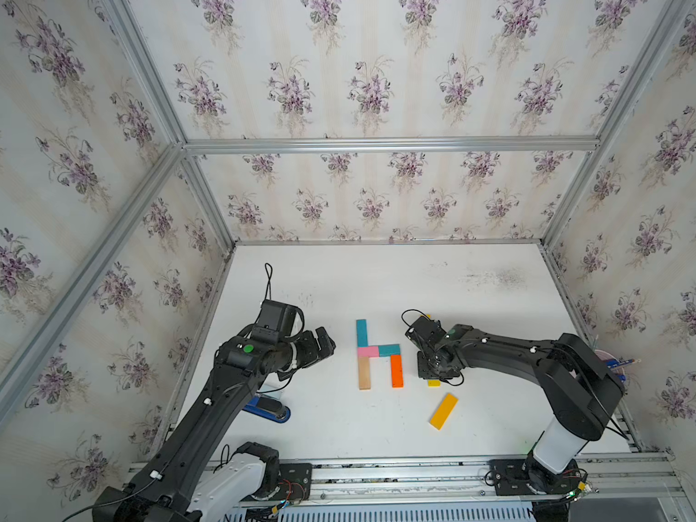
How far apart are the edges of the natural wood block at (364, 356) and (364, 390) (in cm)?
9.1
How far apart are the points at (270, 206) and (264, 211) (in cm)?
3.3
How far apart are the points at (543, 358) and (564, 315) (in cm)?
64.2
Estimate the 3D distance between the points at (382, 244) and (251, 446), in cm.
77.6
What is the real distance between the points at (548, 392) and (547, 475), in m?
0.284
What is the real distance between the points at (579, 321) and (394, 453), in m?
0.731
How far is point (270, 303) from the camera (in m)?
0.600
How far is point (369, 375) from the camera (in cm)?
91.4
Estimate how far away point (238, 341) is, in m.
0.544
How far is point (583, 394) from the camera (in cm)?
46.7
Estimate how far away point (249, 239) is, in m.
1.248
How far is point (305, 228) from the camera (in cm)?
122.0
